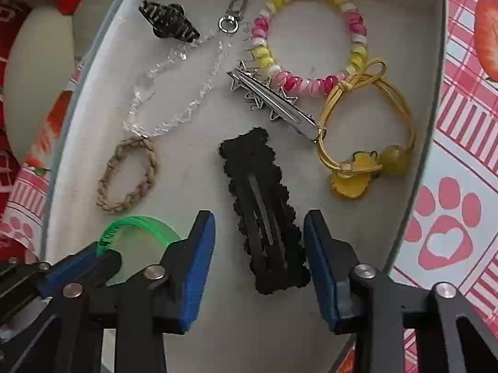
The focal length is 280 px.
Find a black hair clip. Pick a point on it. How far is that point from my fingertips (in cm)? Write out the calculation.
Where the fingertips would meet: pixel (260, 225), depth ≈ 12.9 cm
Black hair clip: pixel (274, 247), depth ≈ 12.8 cm
Forward = object depth − fingertip depth = 12.8 − 12.9 = -0.1 cm
Right of the fingertips ≈ 0.7 cm
Down from the fingertips ≈ 1.1 cm
Straight-line distance = √(forward² + right² + down²) = √((-0.1)² + 0.7² + 1.1²) = 1.3 cm
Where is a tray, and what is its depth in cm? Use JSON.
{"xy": [254, 361], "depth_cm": 12.9}
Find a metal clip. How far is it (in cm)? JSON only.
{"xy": [281, 107], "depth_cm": 13.8}
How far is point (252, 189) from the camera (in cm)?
13.8
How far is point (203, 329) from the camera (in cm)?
14.2
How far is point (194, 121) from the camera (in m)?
0.16
